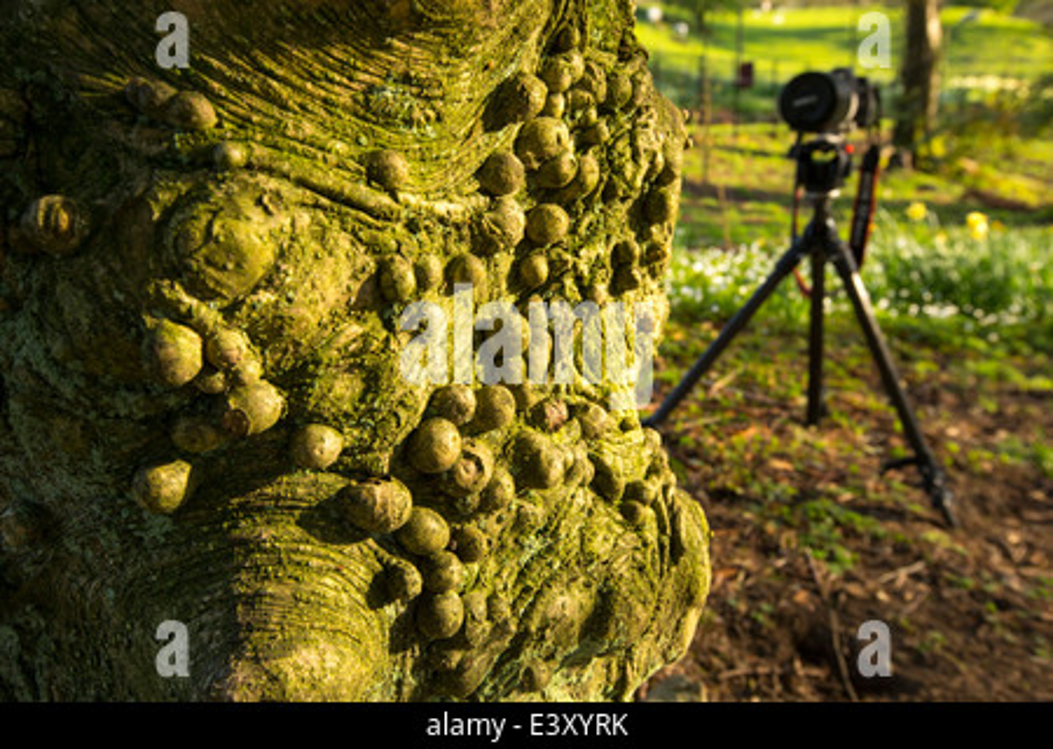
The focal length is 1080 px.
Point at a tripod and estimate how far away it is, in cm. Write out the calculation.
Position in the image: (859, 298)
Endpoints: (799, 143), (948, 523)
Apparent size = sqrt((948 - 799)^2 + (523 - 143)^2) = 408 px
Actual size: about 72.3 cm
Depth = focal length * actual size / apparent size = 1080 * 72.3 / 408 = 191.4 cm
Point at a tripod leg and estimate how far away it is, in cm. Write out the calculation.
Position in the image: (895, 385)
Endpoints: (838, 242), (953, 525)
Apparent size = sqrt((953 - 838)^2 + (525 - 242)^2) = 305 px
Actual size: about 56.5 cm
Depth = focal length * actual size / apparent size = 1080 * 56.5 / 305 = 200.1 cm
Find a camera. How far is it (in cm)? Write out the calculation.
Position in the image: (829, 101)
Endpoints: (780, 104), (878, 101)
Apparent size = sqrt((878 - 780)^2 + (104 - 101)^2) = 98 px
Actual size: about 16.6 cm
Depth = focal length * actual size / apparent size = 1080 * 16.6 / 98 = 182.9 cm
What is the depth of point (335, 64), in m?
1.02
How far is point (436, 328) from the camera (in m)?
1.07
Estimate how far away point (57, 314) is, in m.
1.01
